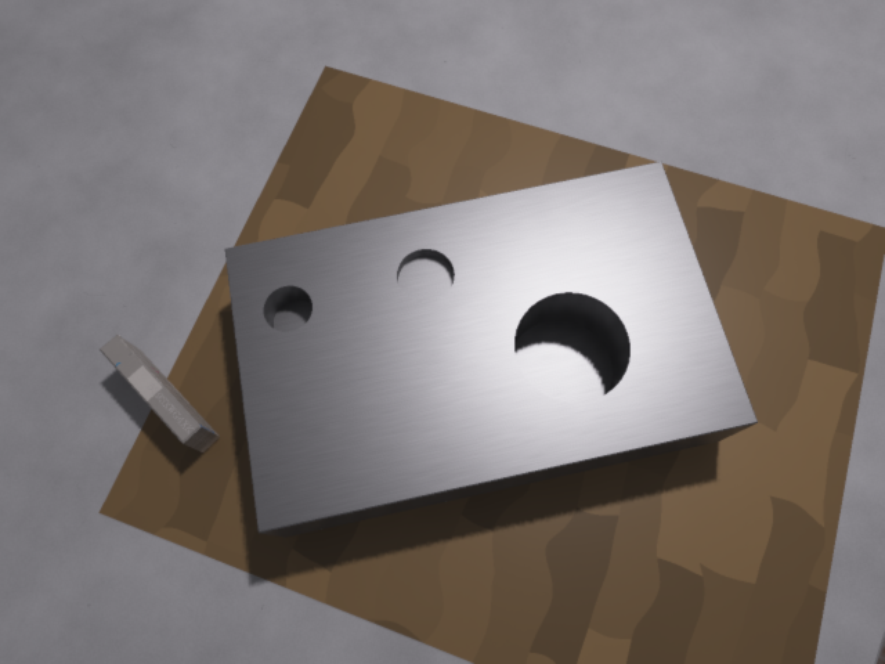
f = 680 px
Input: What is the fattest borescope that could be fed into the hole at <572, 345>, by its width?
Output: ~49 mm
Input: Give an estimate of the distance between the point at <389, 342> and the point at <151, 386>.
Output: ~109 mm
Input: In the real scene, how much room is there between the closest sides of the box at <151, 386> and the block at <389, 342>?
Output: ~24 mm
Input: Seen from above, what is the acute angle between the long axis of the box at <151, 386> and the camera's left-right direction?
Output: ~44 deg
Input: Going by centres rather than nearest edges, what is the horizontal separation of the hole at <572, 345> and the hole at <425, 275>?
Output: ~70 mm
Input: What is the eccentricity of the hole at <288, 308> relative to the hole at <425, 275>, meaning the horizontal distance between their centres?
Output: ~61 mm
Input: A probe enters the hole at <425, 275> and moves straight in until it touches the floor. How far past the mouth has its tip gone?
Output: ~7 mm
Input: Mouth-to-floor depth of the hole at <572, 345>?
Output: ~36 mm
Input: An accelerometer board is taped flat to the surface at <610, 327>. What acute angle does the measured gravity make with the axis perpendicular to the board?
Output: ~90 deg
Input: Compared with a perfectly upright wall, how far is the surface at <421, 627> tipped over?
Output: ~90 deg
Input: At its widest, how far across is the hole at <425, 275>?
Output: ~25 mm
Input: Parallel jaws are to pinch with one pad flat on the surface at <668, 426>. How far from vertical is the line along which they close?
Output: ~0 deg
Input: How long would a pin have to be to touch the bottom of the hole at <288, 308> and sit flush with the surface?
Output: ~17 mm
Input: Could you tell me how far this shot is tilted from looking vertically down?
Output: ~19 deg
